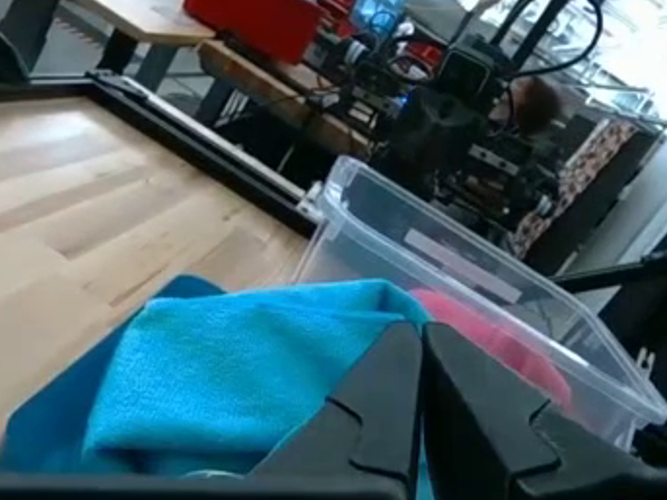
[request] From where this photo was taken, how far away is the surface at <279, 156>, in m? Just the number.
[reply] 2.134
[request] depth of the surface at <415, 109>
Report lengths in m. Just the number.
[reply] 0.576
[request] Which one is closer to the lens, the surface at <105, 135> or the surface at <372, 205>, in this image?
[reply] surface at <372, 205>
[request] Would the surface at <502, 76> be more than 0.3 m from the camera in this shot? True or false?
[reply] True
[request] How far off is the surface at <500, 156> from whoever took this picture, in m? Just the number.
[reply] 0.596
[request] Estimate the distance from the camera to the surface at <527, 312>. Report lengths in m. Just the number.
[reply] 0.531
